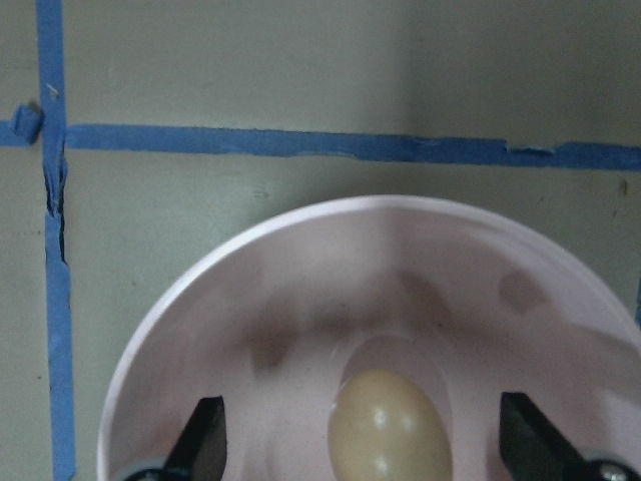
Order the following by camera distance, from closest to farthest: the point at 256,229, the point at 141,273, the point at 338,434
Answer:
the point at 256,229
the point at 338,434
the point at 141,273

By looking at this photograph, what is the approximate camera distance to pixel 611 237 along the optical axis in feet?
0.592

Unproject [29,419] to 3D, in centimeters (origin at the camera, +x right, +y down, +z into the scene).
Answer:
(-12.4, 7.6, 19.4)

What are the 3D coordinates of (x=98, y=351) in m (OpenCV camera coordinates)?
(-0.093, 0.046, 0.190)

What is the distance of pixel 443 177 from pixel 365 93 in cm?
4.4

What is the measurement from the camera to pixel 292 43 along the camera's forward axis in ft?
0.568

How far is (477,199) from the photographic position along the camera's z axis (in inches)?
7.08

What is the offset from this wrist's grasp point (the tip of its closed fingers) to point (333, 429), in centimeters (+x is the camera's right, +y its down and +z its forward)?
(-0.9, 0.9, 0.5)

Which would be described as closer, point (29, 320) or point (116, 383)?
point (116, 383)

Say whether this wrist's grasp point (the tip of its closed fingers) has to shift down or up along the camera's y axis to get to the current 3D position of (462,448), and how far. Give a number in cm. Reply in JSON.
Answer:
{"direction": "down", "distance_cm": 2.3}

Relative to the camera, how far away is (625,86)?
17.3 cm

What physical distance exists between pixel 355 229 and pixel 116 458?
93 millimetres

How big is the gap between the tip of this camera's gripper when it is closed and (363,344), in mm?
28

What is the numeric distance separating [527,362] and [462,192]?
0.066 metres

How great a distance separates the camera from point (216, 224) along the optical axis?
0.182 metres

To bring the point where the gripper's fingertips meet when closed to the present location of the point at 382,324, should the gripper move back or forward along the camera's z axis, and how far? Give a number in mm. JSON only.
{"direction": "forward", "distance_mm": 20}

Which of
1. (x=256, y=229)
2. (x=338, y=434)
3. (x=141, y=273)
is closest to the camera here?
(x=256, y=229)

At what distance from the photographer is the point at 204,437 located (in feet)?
0.403

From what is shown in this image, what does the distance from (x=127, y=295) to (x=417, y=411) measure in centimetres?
12.0

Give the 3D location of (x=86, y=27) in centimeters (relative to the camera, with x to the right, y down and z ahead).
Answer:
(-9.0, -8.0, 17.3)

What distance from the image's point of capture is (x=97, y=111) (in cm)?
17.7

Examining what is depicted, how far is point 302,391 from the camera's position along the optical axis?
18.4 cm

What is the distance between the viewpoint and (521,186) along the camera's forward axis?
17.9 cm

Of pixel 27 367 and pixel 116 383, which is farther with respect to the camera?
pixel 27 367

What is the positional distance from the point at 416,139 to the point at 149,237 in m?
0.111
